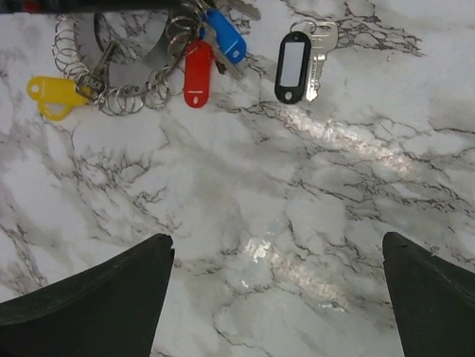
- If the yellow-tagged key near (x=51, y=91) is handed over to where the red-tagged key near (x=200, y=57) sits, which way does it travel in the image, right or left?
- right
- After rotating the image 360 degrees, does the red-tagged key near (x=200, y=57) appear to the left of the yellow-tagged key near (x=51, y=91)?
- no
